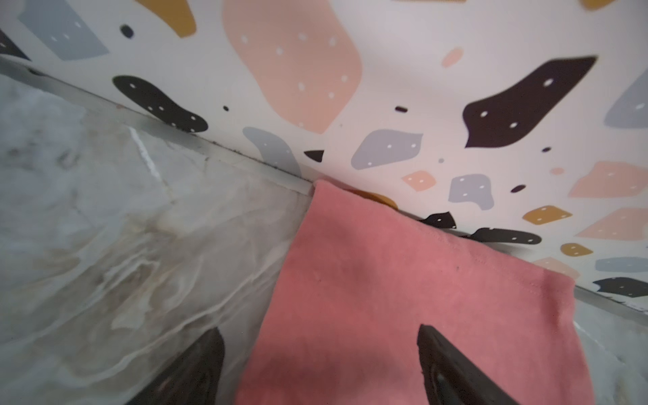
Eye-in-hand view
The cloth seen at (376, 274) appears at a camera distance of 131 millimetres.
The left/right gap between the gripper fingers and the cloth measures 34 millimetres to the right.
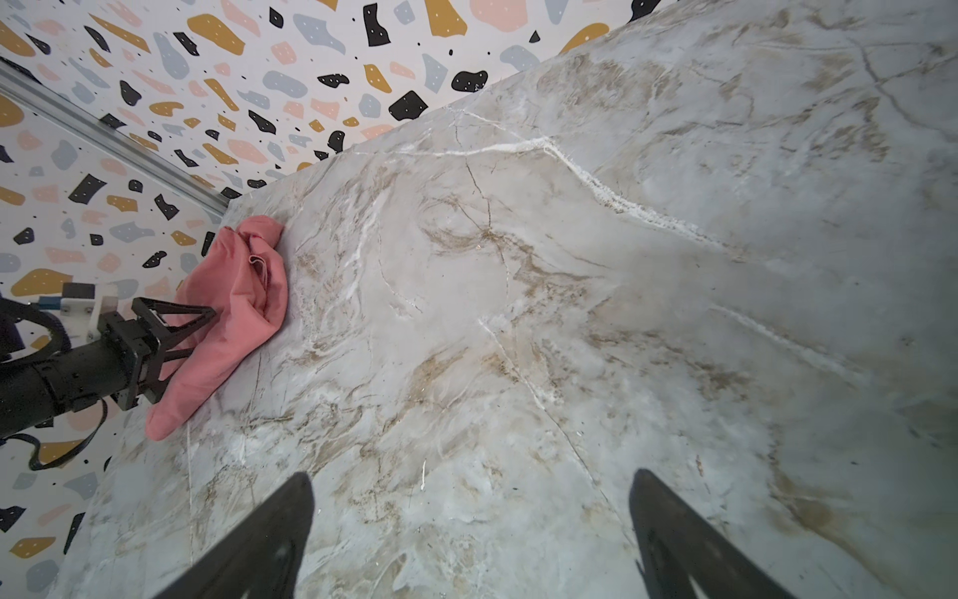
The cloth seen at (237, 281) appears at a camera distance of 409 millimetres.
The left/right gap between the gripper fingers and the cloth measures 281 millimetres to the left.
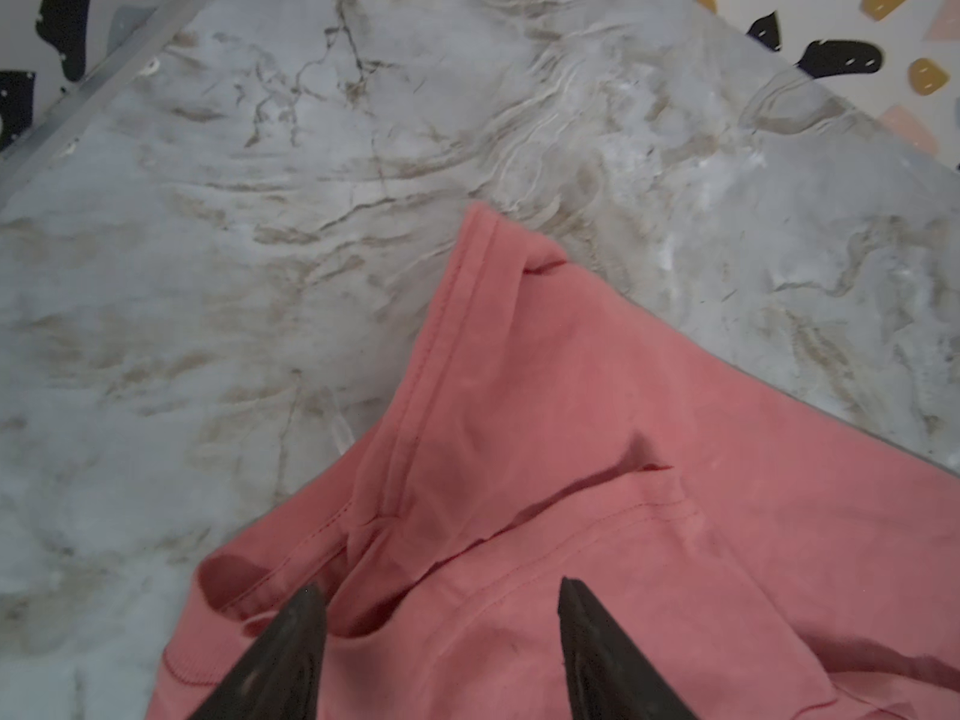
The cloth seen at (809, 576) appears at a camera distance of 184 millimetres.
The left/right gap between the gripper fingers and the cloth measures 168 millimetres to the right.
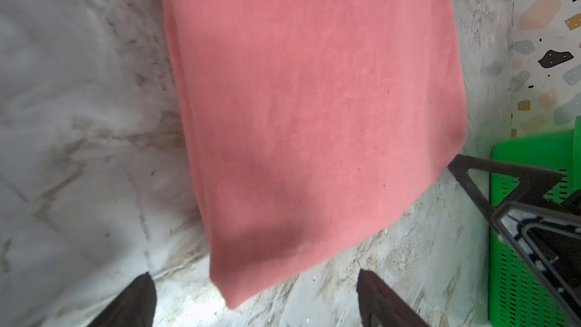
The cloth seen at (308, 14) appears at a camera distance of 110 millimetres.
The left/right gap between the gripper fingers and the cloth seen at (308, 14) measures 24 millimetres to the right.
